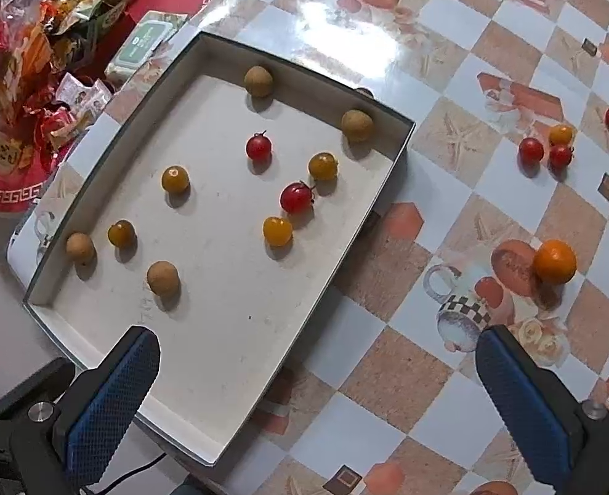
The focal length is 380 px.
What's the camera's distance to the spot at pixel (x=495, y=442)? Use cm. 24.8 cm
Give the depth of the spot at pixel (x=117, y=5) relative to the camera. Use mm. 462 mm
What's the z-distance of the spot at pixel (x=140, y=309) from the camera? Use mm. 278 mm
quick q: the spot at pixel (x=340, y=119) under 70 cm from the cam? Yes
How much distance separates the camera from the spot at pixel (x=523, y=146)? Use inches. 10.7 in
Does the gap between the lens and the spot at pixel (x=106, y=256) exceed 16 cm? Yes
